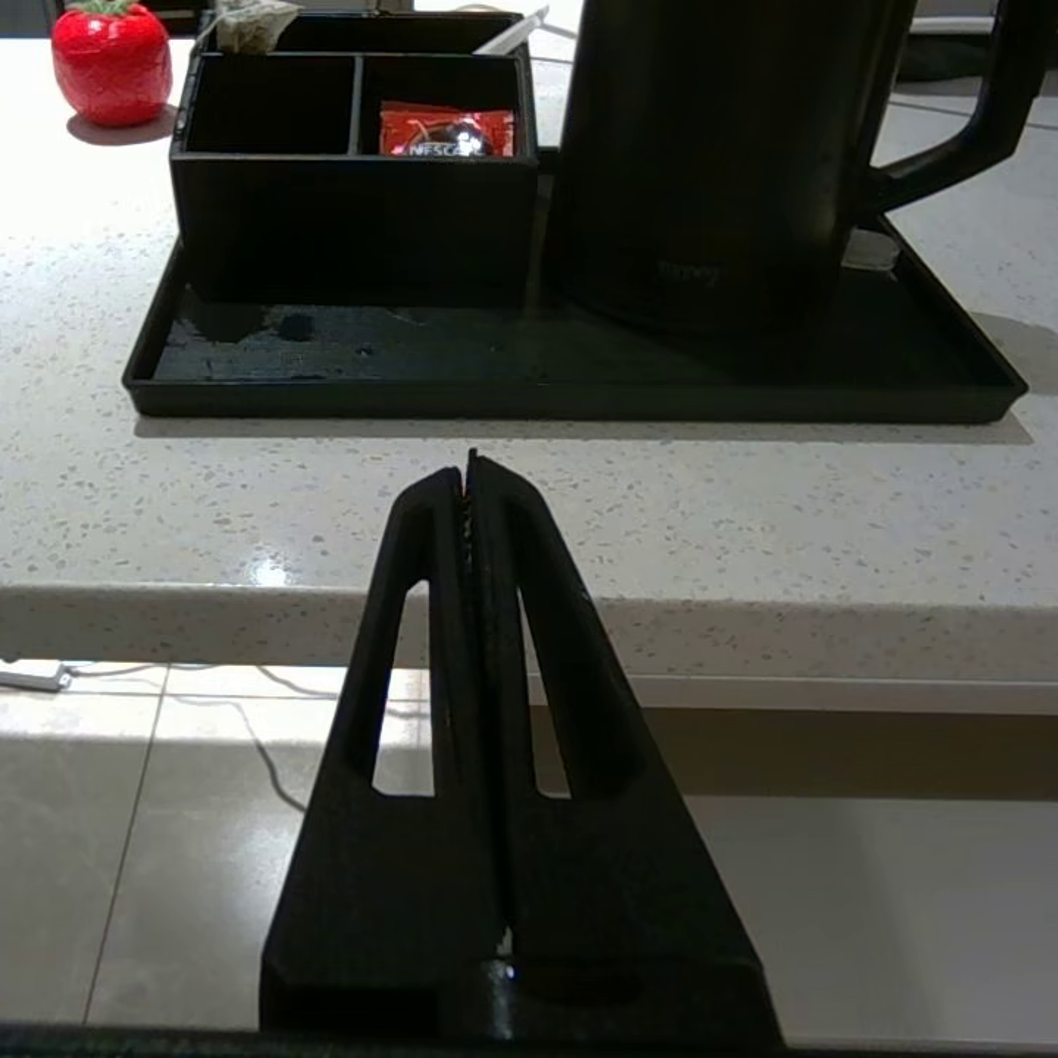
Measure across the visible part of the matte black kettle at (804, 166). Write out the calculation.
True span ≈ 17.6 cm
Endpoints: (560, 166), (991, 166)
Span in pixels = 991 - 560 = 431 px
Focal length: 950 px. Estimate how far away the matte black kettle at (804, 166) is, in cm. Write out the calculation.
Distance from the camera = focal length * true span / span in pixels = 950 * 17.6 / 431 = 38.8 cm
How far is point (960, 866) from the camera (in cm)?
69.8
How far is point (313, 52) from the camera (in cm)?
45.4
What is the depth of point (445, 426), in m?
0.37
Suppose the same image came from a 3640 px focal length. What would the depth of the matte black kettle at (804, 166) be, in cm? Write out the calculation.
Distance from the camera = focal length * true span / span in pixels = 3640 * 17.6 / 431 = 148.6 cm
